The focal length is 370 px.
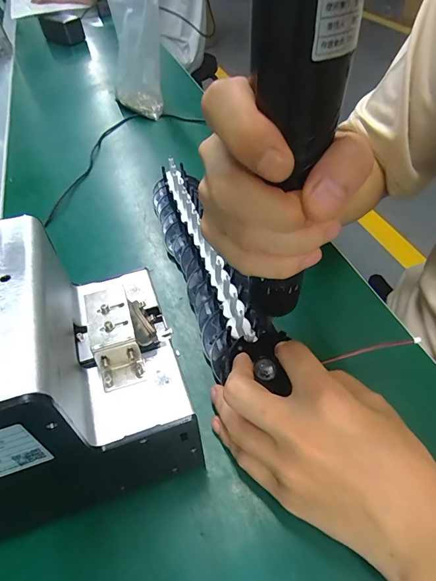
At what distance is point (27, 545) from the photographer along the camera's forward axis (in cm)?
22.6

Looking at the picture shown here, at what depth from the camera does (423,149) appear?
340 mm

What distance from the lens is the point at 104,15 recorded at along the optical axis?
3.428ft

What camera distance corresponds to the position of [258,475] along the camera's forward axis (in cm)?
22.8

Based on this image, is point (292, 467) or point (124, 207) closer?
point (292, 467)

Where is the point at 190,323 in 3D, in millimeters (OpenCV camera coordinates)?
(-25, 30, 338)

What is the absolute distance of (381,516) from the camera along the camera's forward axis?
186 mm

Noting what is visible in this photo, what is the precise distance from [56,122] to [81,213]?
664mm

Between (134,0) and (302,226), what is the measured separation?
0.597 metres

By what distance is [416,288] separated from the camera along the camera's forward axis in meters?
0.424

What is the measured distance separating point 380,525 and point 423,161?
311 millimetres

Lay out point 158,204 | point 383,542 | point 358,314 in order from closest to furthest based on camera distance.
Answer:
1. point 383,542
2. point 358,314
3. point 158,204

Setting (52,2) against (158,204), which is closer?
(158,204)

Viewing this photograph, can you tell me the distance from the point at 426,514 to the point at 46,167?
111.7 cm

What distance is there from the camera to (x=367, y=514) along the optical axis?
0.189 meters

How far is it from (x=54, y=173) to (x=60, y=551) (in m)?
1.028

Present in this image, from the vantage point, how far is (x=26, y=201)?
1.035m

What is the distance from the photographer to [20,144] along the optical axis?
0.944 m

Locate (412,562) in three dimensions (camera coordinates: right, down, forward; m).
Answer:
(0.093, 0.130, 0.177)

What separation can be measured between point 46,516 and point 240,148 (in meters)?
0.244

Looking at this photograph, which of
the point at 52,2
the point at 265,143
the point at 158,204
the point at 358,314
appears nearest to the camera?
the point at 265,143

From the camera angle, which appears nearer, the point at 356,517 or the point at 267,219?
the point at 267,219

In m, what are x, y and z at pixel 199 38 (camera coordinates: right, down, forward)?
(-0.069, -0.956, 1.416)
